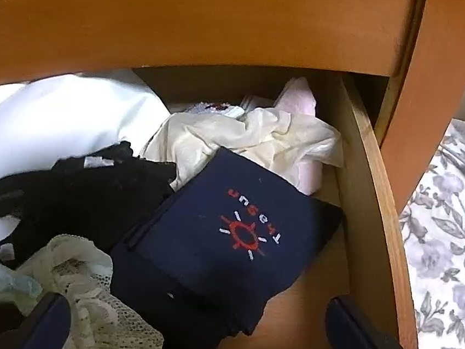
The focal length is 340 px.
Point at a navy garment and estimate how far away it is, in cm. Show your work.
Pixel: (236, 238)
Endpoints: (163, 203), (274, 295)
Span in the image = sqrt((274 - 163)^2 + (295 - 203)^2) = 144 px
Physical span ≈ 8.0 cm
Depth = focal length * physical span / span in the image = 340 * 8.0 / 144 = 18.9 cm
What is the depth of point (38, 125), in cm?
19.8
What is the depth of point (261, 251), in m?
0.181
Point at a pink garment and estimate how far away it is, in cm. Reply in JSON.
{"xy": [296, 96], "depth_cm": 23.3}
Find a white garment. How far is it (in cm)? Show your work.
Pixel: (275, 138)
Endpoints: (146, 149), (340, 146)
Span in the image = sqrt((340 - 146)^2 + (149 - 146)^2) = 194 px
Physical span ≈ 13.7 cm
Depth = focal length * physical span / span in the image = 340 * 13.7 / 194 = 24.0 cm
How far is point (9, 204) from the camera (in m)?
0.183
